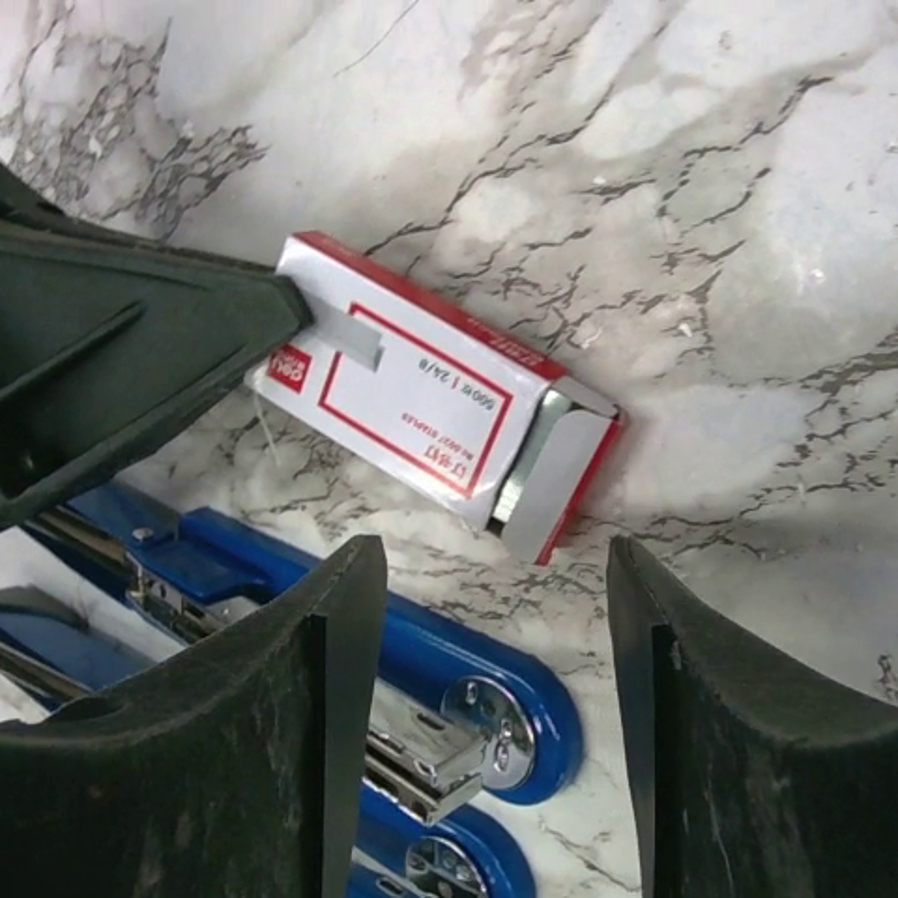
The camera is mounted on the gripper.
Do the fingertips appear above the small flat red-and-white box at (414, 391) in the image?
No.

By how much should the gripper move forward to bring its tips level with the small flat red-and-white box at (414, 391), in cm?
Projected onto the approach axis, the distance from the fingertips to the small flat red-and-white box at (414, 391) comes to 4.2 cm.

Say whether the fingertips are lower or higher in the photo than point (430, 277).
In the photo, the fingertips appear lower than point (430, 277).

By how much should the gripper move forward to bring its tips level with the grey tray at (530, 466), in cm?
Projected onto the approach axis, the distance from the fingertips to the grey tray at (530, 466) comes to 2.5 cm.

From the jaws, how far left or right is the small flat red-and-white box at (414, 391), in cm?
Measured sideways from the fingers, the position of the small flat red-and-white box at (414, 391) is 1.9 cm left.

